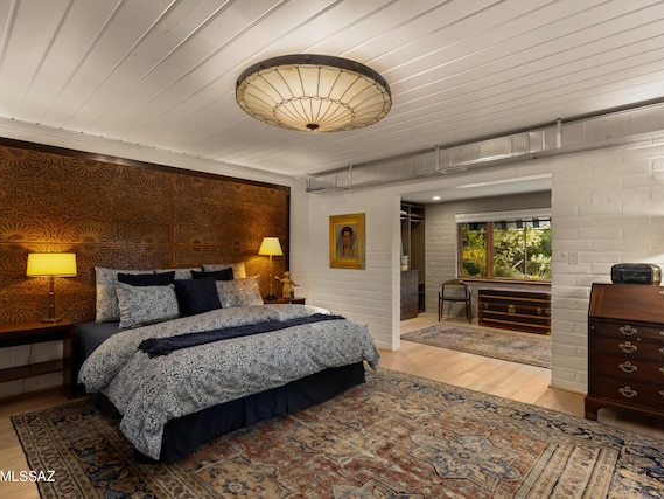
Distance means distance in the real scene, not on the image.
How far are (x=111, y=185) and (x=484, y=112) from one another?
12.1 feet

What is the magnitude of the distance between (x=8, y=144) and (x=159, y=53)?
2174mm

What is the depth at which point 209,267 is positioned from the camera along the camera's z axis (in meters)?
4.37

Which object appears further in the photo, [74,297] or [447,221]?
[447,221]

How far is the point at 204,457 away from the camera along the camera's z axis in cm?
230

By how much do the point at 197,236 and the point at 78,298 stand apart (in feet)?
4.65

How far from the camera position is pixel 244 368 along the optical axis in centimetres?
252

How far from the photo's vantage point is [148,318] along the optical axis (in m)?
3.27

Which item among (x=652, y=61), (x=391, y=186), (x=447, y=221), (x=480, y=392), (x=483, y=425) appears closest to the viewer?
(x=652, y=61)

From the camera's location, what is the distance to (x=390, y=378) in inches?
149

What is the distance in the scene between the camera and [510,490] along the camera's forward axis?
202cm

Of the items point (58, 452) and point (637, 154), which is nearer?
point (58, 452)

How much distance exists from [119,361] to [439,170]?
3430 mm

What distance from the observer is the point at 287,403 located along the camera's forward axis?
288 cm

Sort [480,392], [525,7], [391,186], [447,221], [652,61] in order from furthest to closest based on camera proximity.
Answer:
[447,221] → [391,186] → [480,392] → [652,61] → [525,7]

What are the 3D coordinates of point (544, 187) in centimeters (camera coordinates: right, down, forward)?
(322, -94, 570)

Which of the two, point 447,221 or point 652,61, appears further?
point 447,221

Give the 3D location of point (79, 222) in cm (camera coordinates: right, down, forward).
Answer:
(-249, -27, 362)

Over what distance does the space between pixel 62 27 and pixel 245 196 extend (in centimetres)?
321

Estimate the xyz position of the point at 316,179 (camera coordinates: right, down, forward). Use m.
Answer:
(-0.23, -1.04, 5.53)

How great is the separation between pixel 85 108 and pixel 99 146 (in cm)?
87

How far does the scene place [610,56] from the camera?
86.7 inches

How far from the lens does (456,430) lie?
2.67 m
